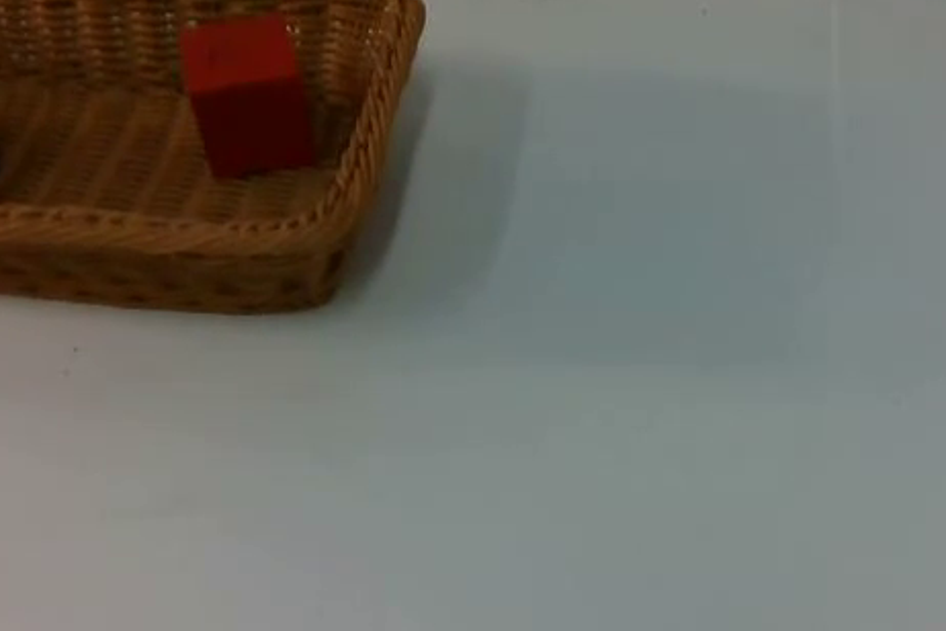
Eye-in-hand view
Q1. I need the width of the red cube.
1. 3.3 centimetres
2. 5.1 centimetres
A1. 2

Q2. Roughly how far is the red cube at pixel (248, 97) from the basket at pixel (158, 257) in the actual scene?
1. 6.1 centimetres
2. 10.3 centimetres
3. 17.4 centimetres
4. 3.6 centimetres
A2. 2

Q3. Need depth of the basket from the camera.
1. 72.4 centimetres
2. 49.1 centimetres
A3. 2

